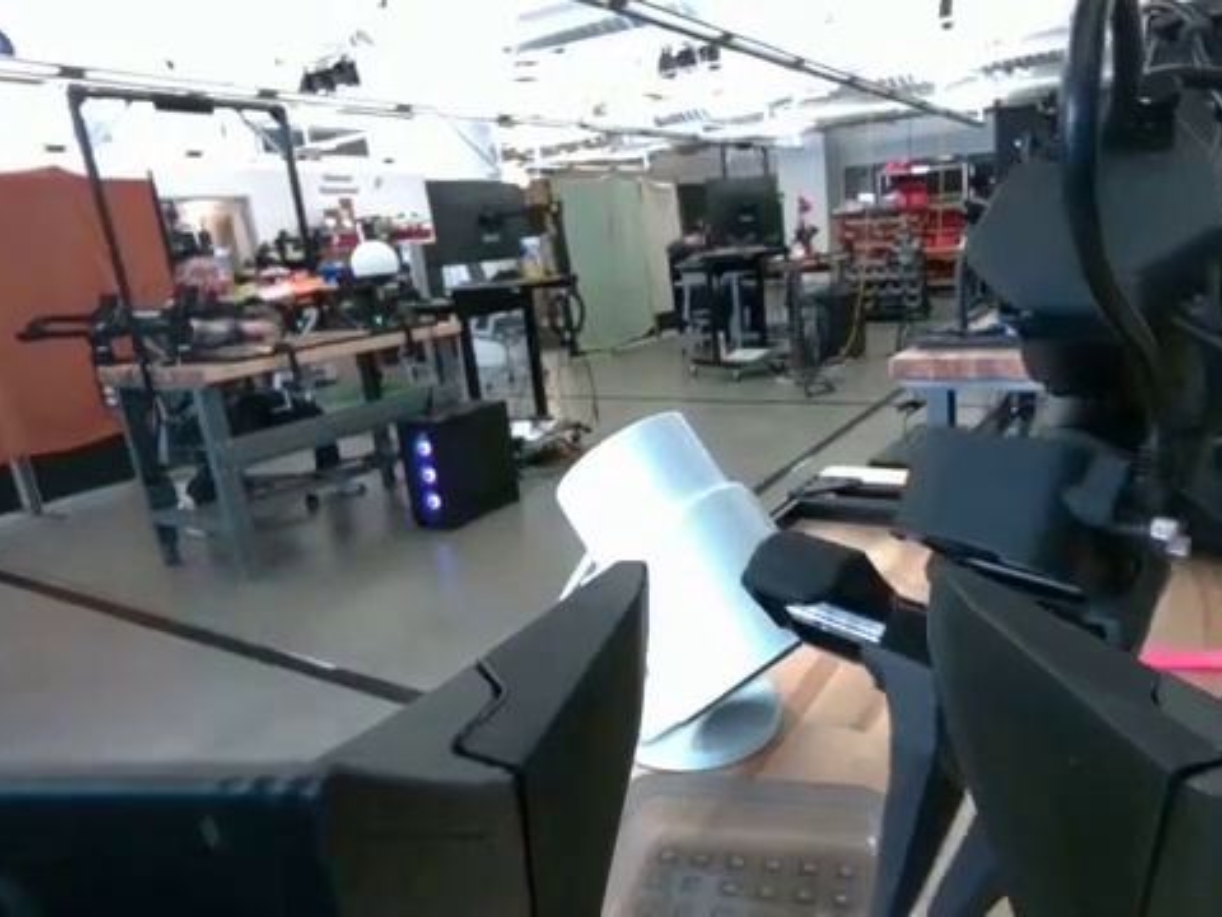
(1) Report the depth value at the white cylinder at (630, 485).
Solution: 44.6 cm
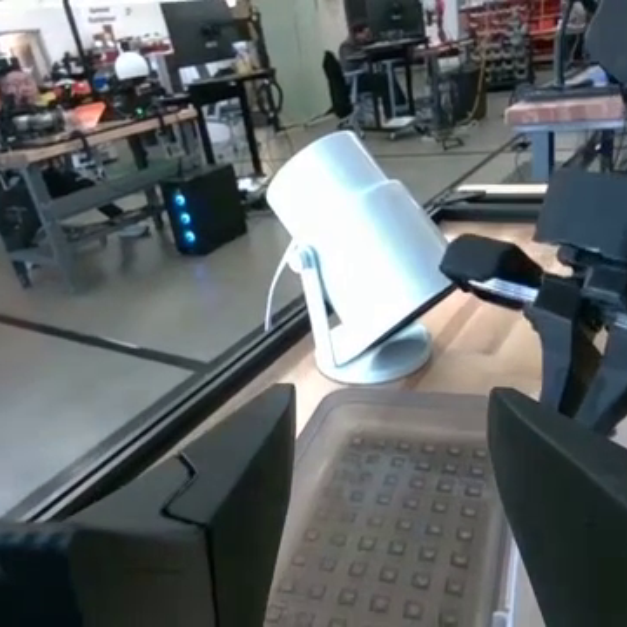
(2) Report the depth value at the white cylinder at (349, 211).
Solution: 41.1 cm
